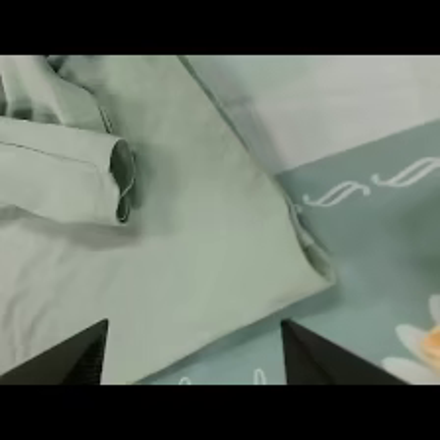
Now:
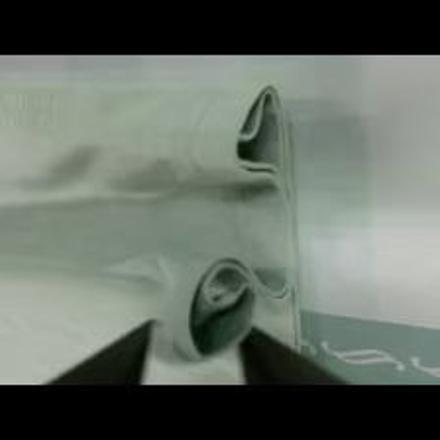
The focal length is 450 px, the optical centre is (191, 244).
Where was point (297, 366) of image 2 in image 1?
on the gripper
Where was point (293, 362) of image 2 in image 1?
on the gripper
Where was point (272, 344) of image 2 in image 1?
on the gripper
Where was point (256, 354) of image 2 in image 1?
on the gripper
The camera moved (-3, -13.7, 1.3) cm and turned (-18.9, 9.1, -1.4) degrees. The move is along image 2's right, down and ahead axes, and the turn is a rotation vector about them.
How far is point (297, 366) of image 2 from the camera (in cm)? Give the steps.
Match in image 1: it moves with the camera, so can't triangulate
Depth by eye ≈ 14.4 cm
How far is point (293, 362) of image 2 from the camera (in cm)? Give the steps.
Match in image 1: it moves with the camera, so can't triangulate
Depth by eye ≈ 14.8 cm
